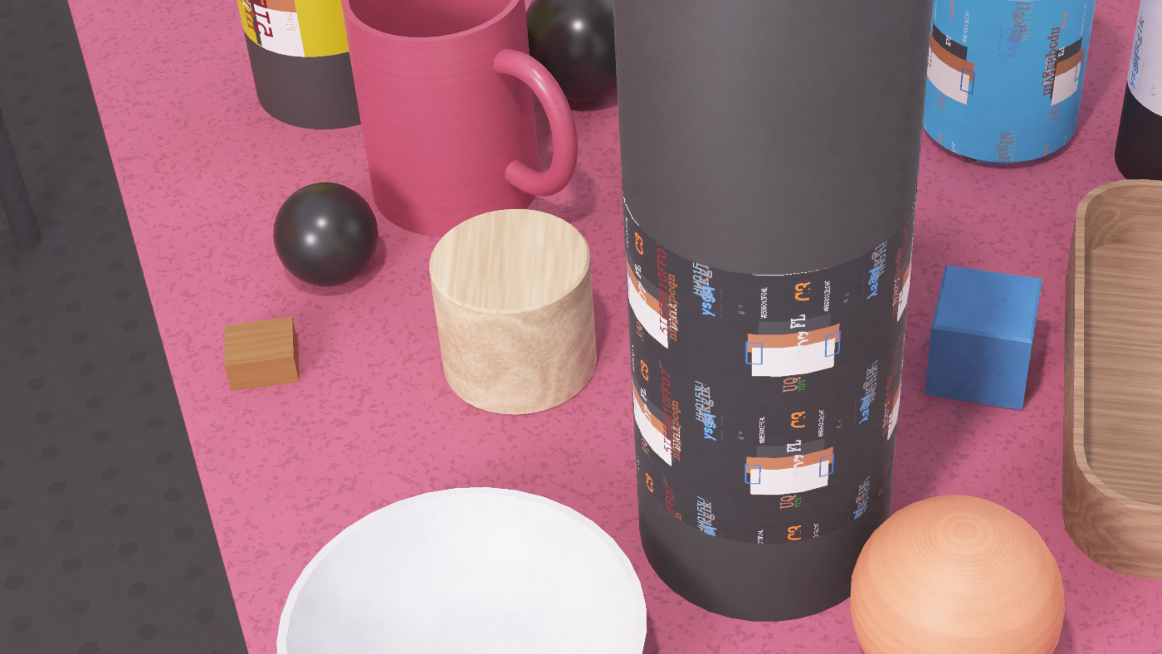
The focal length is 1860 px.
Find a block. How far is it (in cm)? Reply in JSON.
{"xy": [261, 353], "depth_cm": 72.1}
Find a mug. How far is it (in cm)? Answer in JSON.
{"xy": [453, 109], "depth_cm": 74.6}
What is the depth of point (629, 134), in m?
0.525
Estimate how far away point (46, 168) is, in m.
2.064
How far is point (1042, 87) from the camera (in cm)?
77.2
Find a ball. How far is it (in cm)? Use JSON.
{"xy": [956, 583], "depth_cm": 55.7}
